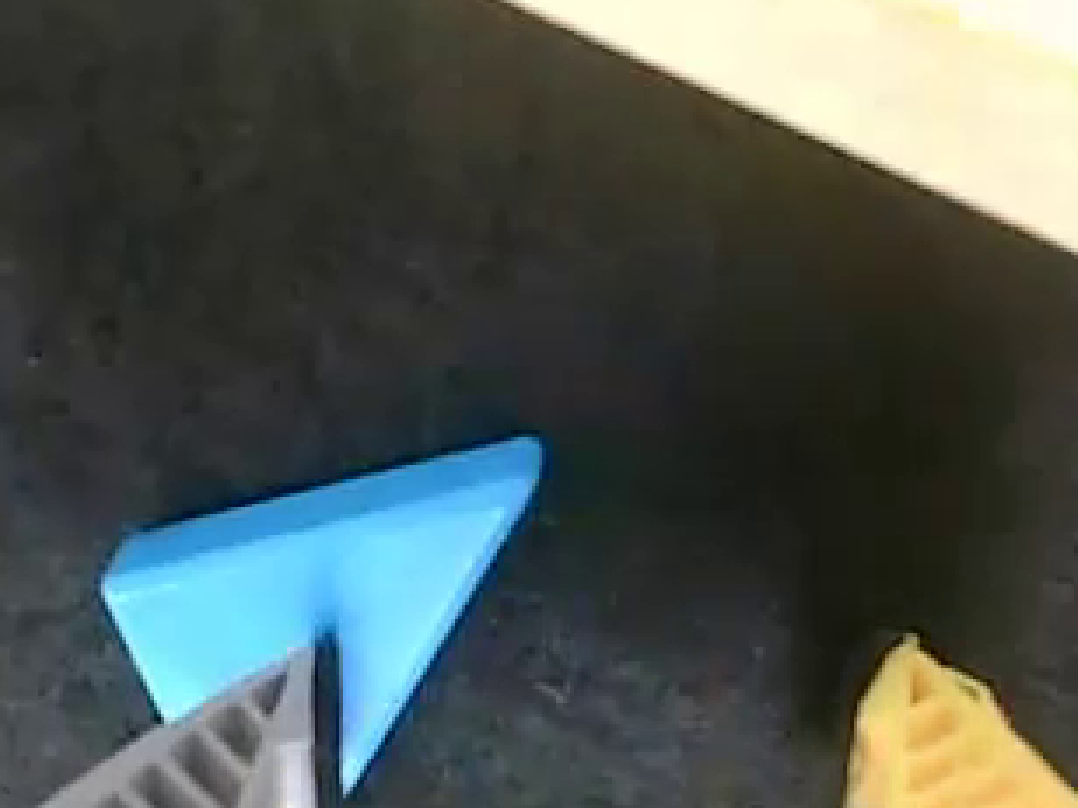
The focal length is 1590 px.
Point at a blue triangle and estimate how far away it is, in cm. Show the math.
Position in the image: (334, 564)
Edges: (313, 486), (380, 754)
Span in pixels = √((380 − 313)² + (754 − 486)²) = 276 px
True span ≈ 2.4 cm
Depth = focal length × true span ÷ span in pixels = 1590 × 2.4 ÷ 276 = 13.8 cm
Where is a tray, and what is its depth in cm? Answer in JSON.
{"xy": [736, 8], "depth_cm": 10.6}
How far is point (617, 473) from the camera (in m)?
0.124
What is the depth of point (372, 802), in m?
0.139
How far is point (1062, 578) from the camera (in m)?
0.121
